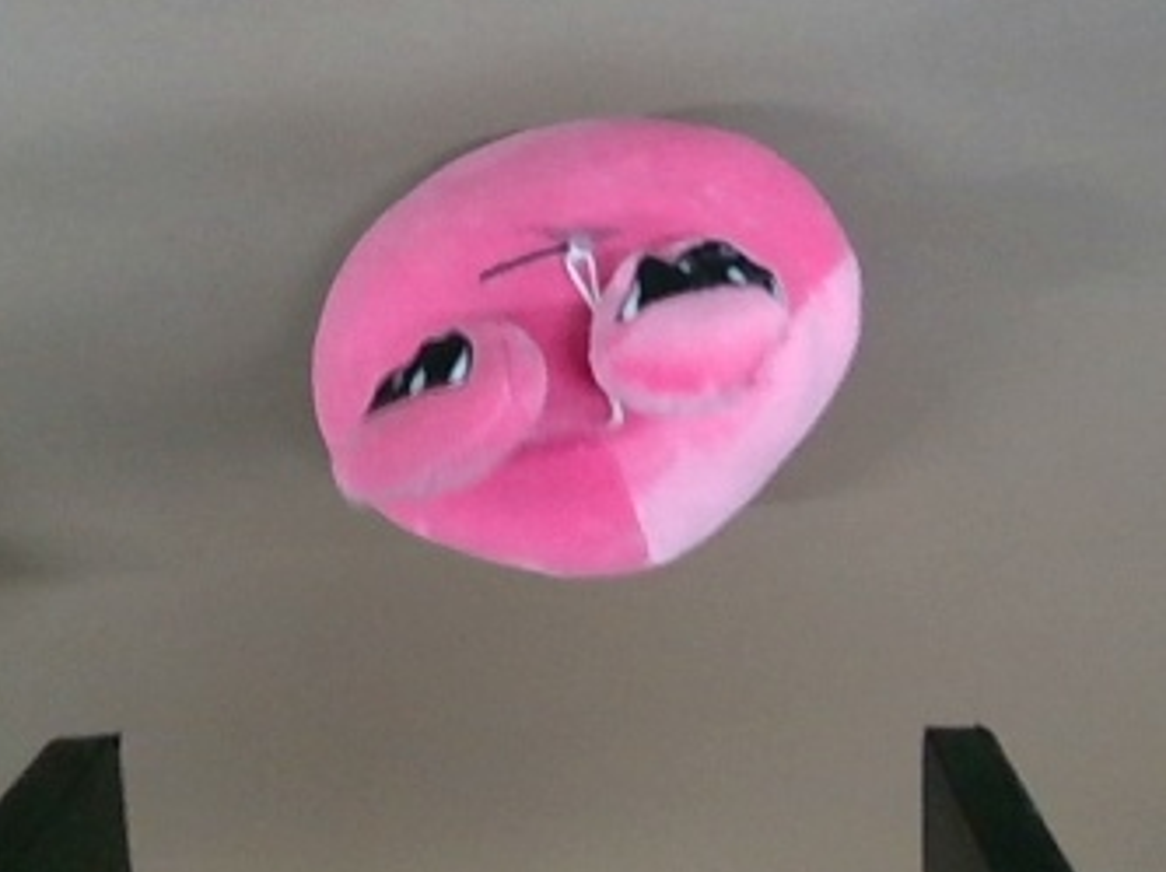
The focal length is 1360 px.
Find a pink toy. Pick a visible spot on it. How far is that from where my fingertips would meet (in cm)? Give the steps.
Where the fingertips would meet: pixel (528, 754), depth ~ 16.4 cm
Pink toy: pixel (590, 334), depth ~ 37.2 cm
Forward = object depth - fingertip depth = 37.2 - 16.4 = 20.8 cm
Right of the fingertips ~ 0.3 cm
Down from the fingertips ~ -4.0 cm
Distance = sqrt(forward**2 + right**2 + down**2) = sqrt(20.8**2 + 0.3**2 + (-4.0)**2) = 21.2 cm
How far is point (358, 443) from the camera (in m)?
0.36
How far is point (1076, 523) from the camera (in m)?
0.54
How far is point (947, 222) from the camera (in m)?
0.51
